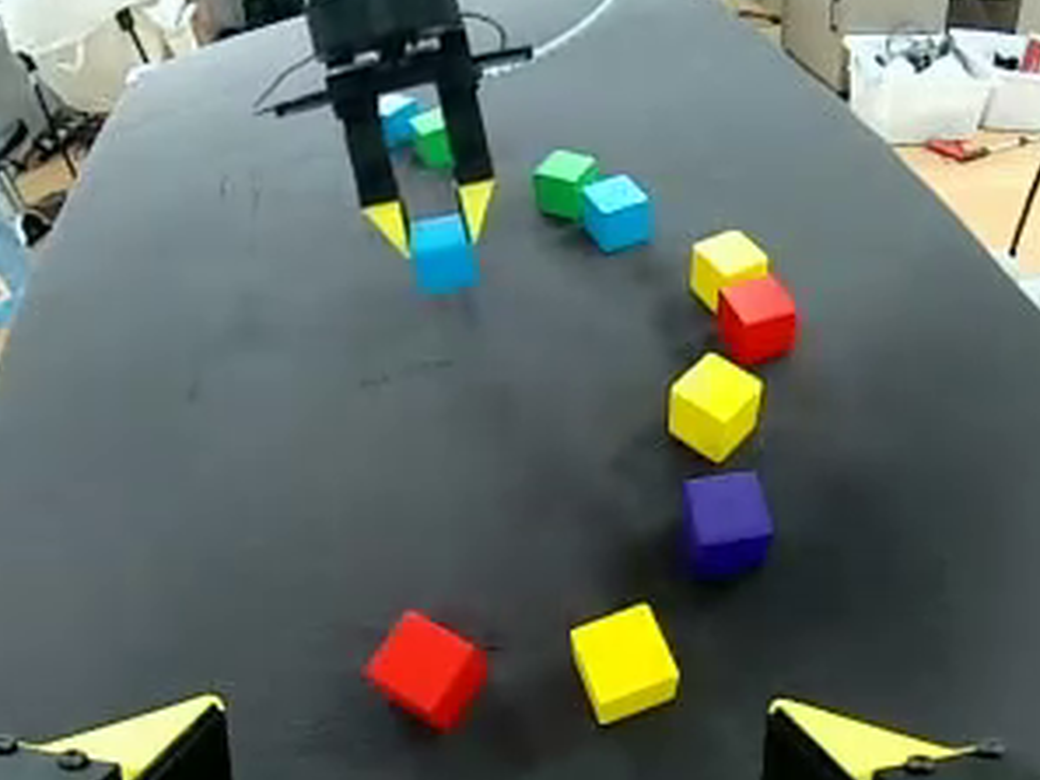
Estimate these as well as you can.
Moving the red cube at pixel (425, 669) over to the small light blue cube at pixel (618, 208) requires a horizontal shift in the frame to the right.
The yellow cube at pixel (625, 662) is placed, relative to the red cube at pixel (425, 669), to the right in this shot.
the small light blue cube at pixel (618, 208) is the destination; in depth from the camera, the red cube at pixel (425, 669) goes farther
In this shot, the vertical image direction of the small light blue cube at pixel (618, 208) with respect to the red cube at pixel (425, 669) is up.
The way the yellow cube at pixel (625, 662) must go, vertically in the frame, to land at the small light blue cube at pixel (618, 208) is up.
